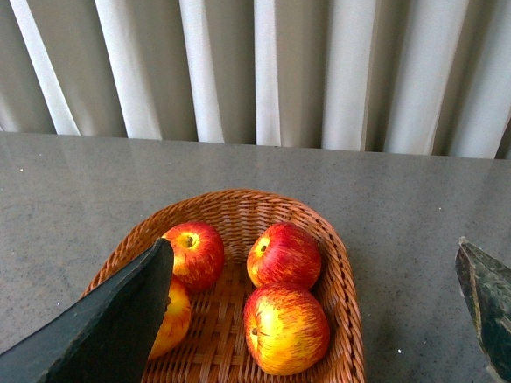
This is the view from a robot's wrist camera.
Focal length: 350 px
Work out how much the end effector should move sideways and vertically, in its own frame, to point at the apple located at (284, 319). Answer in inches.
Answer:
It's 0.2 inches left and 6.2 inches down in the gripper's frame.
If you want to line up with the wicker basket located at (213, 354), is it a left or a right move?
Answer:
Pretty sure it's left.
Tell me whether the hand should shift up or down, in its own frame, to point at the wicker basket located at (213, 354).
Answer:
It's down.
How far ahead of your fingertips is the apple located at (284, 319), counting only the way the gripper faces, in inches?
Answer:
Still 3.9 inches.
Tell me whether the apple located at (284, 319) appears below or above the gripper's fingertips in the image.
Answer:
In the image, the apple located at (284, 319) is below the gripper's fingertips.
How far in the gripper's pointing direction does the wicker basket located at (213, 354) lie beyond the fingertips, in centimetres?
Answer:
About 11.3 centimetres along the axis.
